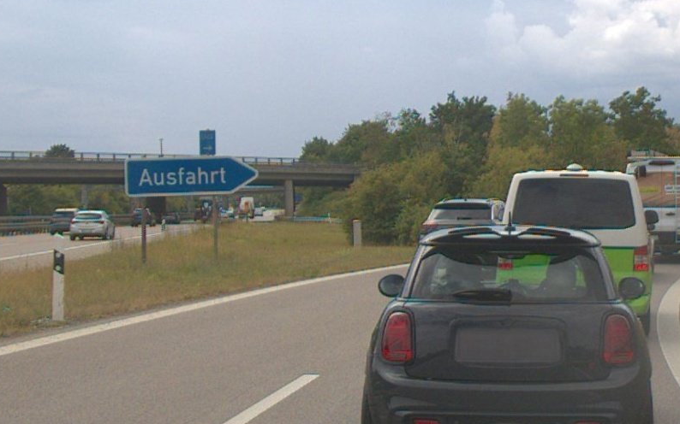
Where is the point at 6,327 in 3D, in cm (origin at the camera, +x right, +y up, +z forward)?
(-394, -131, 1702)

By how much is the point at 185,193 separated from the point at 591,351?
3008 centimetres

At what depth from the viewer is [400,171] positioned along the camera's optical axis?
70.2 meters

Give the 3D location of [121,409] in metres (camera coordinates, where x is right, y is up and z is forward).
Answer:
(-1.66, -1.44, 10.83)

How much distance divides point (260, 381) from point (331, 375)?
0.74m

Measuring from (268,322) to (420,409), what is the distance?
35.4 ft

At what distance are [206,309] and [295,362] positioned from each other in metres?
6.46

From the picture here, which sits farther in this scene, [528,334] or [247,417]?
[247,417]

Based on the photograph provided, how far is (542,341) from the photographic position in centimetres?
777

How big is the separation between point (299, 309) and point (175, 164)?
17464mm

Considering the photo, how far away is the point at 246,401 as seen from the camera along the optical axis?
442 inches

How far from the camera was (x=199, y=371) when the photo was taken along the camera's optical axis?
43.2 feet

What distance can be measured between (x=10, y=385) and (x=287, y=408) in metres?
2.77

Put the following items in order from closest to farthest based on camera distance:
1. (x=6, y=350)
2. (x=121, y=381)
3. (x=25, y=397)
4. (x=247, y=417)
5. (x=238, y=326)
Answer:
(x=247, y=417) < (x=25, y=397) < (x=121, y=381) < (x=6, y=350) < (x=238, y=326)

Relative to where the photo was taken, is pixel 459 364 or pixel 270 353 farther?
pixel 270 353

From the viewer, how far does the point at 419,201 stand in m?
71.0

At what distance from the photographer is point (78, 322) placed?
59.7ft

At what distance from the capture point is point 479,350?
7.87m

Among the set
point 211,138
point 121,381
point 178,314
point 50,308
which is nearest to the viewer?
point 121,381

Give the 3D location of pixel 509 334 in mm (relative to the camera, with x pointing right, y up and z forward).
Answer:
(966, -670, 7845)

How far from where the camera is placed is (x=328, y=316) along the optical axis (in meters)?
19.0

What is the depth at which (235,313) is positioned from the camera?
1951 centimetres
